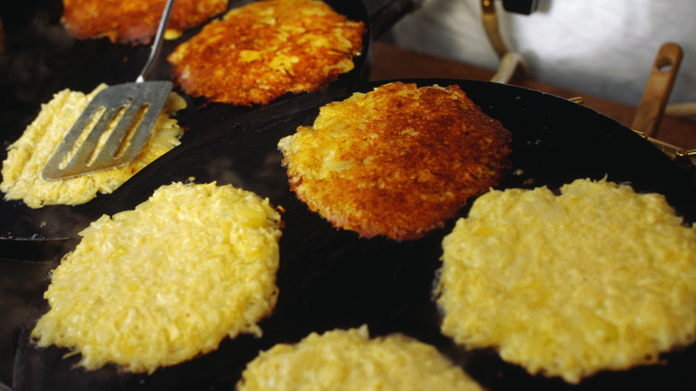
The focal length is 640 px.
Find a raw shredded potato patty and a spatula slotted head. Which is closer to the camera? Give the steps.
Raw shredded potato patty: at (165, 279), depth: about 33.6 cm
Spatula slotted head: at (109, 129), depth: about 46.0 cm
Comparison: 33.6 < 46.0
Closer: raw shredded potato patty
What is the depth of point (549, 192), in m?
0.326
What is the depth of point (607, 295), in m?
0.284
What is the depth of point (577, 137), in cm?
34.4
